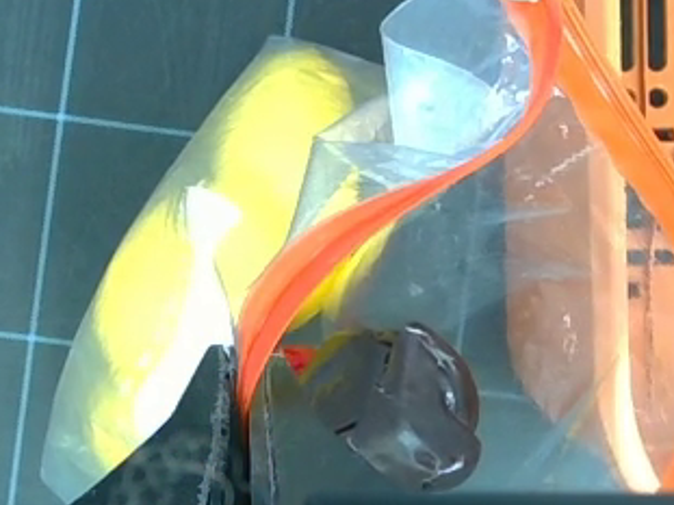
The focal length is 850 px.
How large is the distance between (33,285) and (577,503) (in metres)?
0.398

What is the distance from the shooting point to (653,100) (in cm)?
42.0

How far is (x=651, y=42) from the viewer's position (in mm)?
420

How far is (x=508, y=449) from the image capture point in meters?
0.403

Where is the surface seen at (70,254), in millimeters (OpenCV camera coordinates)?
(-129, 1, 404)

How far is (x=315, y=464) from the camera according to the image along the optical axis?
0.092 meters

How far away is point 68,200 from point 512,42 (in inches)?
10.97

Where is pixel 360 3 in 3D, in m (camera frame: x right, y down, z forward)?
(0.011, -0.122, 0.422)

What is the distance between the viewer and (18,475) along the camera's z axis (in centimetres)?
39.9

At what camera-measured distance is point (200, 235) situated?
0.956ft

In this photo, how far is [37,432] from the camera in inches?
15.76

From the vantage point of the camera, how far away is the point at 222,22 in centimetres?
41.4

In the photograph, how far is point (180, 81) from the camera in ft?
1.348

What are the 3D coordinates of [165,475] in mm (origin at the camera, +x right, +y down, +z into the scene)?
(-18, 23, 87)
